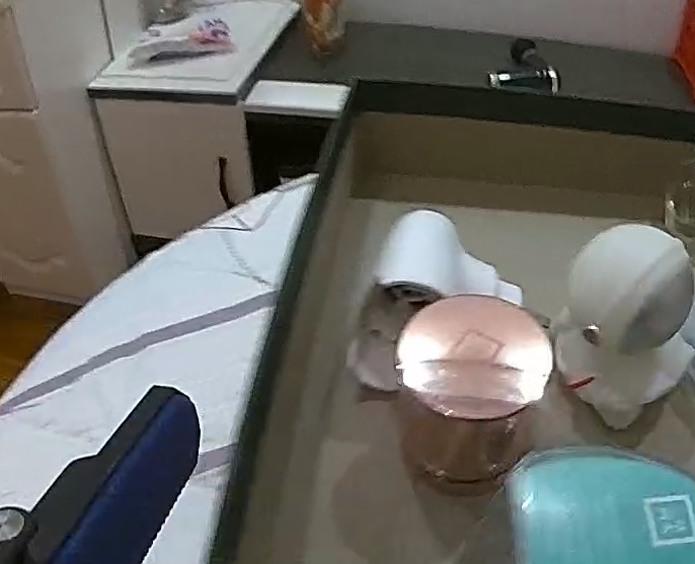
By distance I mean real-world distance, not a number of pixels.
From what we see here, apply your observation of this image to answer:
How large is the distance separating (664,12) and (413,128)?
108.8cm

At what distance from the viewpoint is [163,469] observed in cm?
10.1

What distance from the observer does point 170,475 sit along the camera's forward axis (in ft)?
0.34

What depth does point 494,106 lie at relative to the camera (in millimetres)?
285

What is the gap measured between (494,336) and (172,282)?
15.8 centimetres

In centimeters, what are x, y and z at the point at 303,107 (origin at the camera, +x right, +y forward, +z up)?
(-7.6, 98.4, 27.9)

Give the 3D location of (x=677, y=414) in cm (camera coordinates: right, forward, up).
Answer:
(12.4, 21.2, -5.4)

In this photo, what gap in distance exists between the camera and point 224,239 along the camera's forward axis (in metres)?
0.30

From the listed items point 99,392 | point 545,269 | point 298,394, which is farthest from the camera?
point 545,269

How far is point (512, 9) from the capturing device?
3.748 ft

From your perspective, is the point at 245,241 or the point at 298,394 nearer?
the point at 298,394

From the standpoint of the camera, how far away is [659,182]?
289mm

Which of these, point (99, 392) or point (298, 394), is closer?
point (298, 394)

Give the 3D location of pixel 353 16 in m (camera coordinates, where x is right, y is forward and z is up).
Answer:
(0.000, 1.218, 0.548)

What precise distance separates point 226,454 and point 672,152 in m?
0.25

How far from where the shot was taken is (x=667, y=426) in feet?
0.69

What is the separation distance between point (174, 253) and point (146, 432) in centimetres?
20.5

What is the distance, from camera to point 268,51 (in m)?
1.12

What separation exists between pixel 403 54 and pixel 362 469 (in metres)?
1.02

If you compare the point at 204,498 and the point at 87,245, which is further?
the point at 87,245

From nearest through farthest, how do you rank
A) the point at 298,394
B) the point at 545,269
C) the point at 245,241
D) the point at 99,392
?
the point at 298,394 < the point at 99,392 < the point at 545,269 < the point at 245,241

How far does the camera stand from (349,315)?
0.845 feet

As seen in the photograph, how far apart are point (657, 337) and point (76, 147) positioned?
1.05 meters
